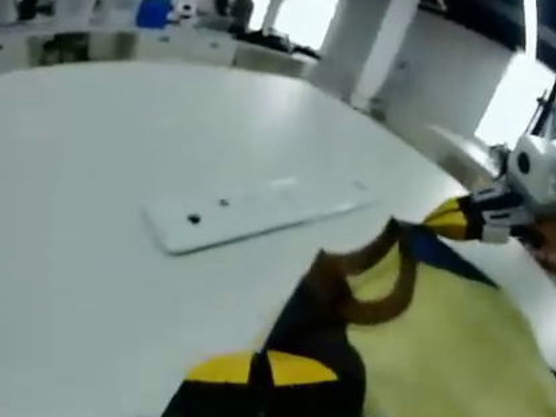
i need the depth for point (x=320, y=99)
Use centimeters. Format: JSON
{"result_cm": 76.7}
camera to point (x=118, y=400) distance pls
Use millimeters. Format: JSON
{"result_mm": 91}
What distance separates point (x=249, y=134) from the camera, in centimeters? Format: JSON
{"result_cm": 36.9}
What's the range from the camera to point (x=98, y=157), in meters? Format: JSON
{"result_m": 0.226}
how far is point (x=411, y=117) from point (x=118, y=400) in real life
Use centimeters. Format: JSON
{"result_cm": 480.1}
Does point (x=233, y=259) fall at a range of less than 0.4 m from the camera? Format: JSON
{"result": true}
